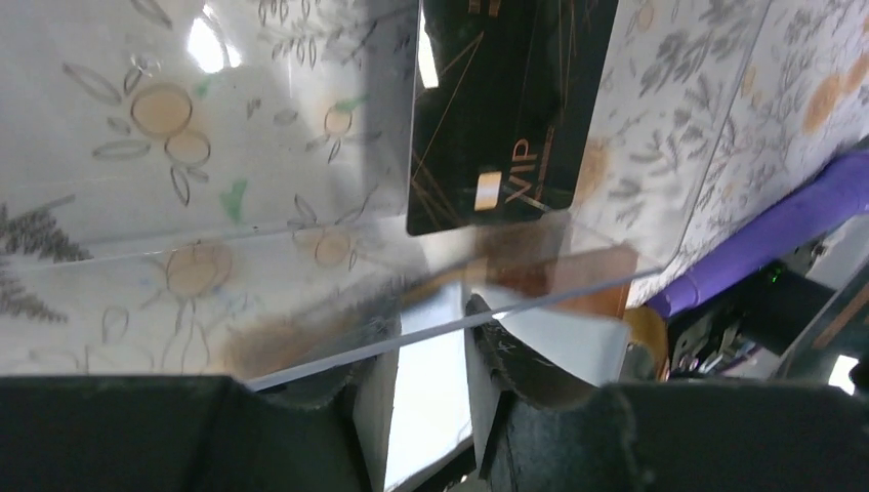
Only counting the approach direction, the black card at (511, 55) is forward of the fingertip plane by 0.04 m.
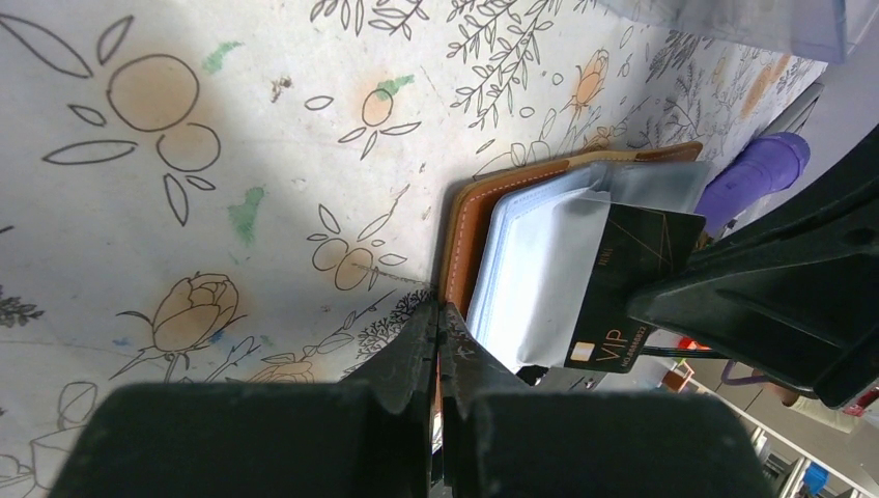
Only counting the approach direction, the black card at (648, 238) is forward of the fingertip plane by 0.04 m.
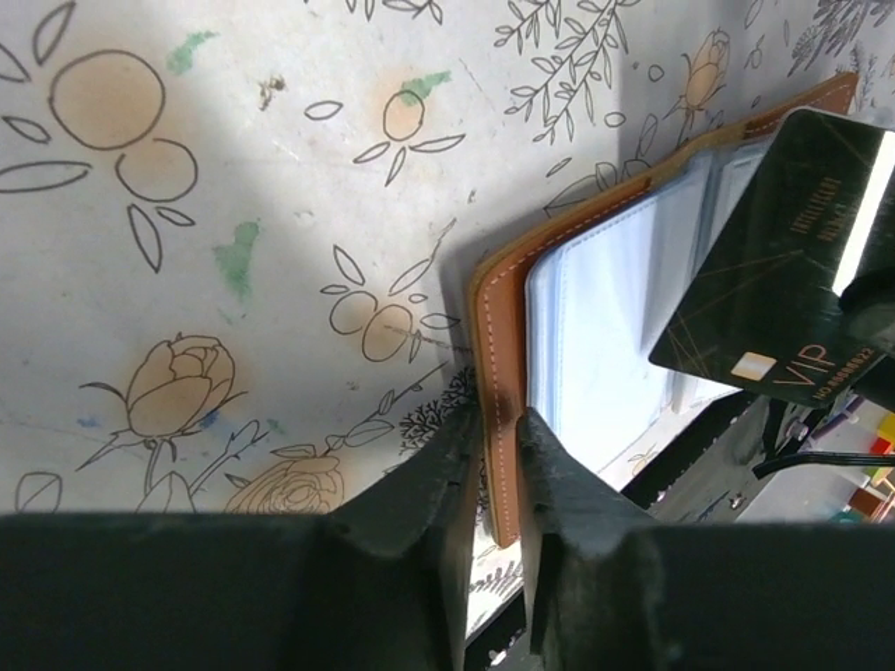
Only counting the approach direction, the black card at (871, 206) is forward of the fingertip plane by 0.02 m.
